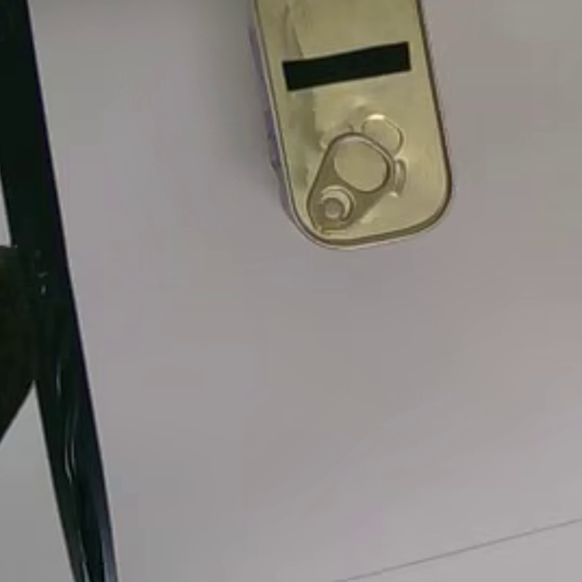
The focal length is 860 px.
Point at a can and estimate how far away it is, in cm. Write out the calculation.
Pixel: (342, 42)
Edge pixels: (267, 106), (432, 78)
Size in the image = √((432 − 267)² + (106 − 78)²) = 167 px
True size ≈ 5.6 cm
Depth = focal length × true size ÷ size in the image = 860 × 5.6 ÷ 167 = 28.8 cm
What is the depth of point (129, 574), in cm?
31.1
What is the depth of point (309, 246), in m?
0.327
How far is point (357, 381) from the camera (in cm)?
33.1
